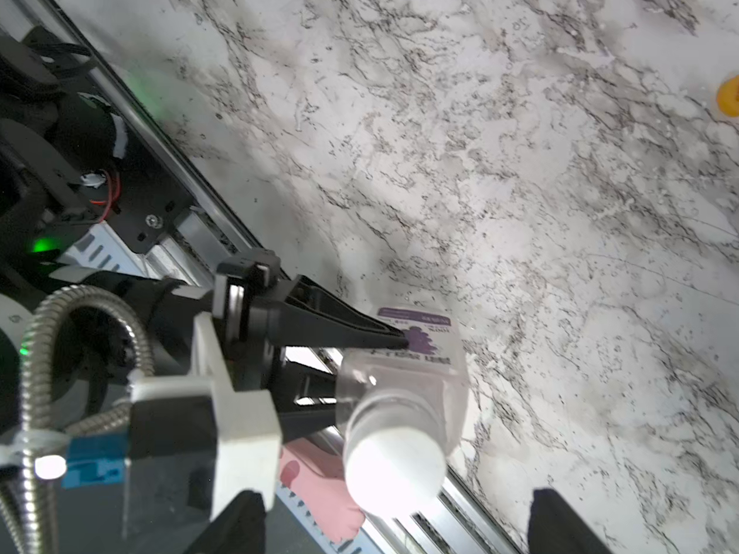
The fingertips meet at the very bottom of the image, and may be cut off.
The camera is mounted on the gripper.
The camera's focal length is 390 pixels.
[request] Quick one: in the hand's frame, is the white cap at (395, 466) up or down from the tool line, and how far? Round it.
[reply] 3 cm down
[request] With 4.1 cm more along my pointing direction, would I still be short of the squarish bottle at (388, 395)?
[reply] yes
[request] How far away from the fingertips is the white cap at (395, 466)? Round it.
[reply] 5 cm
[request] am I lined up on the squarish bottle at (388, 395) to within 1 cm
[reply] no
